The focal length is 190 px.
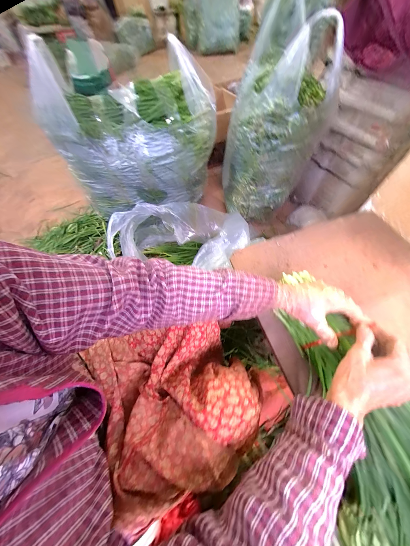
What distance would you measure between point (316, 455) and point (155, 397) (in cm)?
22.8

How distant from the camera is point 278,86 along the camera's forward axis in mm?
563

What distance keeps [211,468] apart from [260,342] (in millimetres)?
501

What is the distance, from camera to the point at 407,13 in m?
0.458

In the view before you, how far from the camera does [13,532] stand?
13.5 cm

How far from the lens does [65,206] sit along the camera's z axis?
4.084 ft

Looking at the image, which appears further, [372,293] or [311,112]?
[311,112]

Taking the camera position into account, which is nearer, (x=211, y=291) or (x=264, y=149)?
(x=211, y=291)

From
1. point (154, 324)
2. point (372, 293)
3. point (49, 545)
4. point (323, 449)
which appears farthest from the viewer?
point (372, 293)

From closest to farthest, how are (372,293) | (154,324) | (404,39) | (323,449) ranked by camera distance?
(323,449)
(154,324)
(372,293)
(404,39)

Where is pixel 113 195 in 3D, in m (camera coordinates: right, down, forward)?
(-0.393, -0.335, 0.806)

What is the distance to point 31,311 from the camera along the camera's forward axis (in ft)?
0.576

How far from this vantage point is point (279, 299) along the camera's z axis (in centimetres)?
30.5

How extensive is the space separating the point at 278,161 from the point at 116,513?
38.99 inches

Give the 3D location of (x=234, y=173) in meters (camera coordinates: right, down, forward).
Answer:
(0.135, -0.464, 0.870)

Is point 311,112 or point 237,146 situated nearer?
point 311,112

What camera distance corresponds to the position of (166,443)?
0.269m

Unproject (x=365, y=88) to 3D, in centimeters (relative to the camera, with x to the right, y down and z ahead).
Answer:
(55.5, -64.0, 64.8)

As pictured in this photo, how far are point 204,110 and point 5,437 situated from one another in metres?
0.859

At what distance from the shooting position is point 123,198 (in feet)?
2.730

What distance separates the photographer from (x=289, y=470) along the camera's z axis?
0.212m

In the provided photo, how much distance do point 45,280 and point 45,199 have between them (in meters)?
1.538

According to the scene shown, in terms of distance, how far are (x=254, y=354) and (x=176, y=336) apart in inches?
16.68
